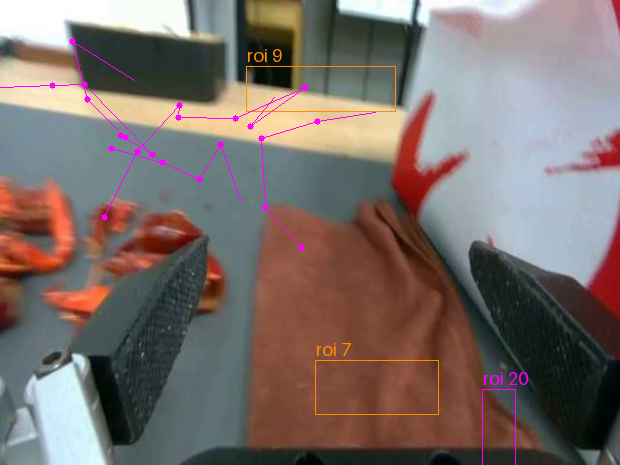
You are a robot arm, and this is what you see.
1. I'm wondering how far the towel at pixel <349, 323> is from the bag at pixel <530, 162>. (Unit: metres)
About 0.129m.
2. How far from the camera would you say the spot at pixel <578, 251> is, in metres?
About 0.160m.
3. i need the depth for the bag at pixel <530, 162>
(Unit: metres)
About 0.179m.
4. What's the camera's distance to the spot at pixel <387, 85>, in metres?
About 2.701m.
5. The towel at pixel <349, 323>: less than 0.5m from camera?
Yes.
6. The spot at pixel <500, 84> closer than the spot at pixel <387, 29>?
Yes.
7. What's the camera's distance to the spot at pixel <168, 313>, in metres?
About 0.088m.
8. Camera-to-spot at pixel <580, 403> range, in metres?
About 0.073m.
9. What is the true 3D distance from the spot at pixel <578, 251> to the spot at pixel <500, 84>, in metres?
About 0.086m.
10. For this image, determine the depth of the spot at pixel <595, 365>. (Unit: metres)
About 0.069m.
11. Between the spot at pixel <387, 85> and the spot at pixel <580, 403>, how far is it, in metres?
About 2.879m.
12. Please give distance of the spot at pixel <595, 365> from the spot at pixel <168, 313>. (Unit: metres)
About 0.104m.
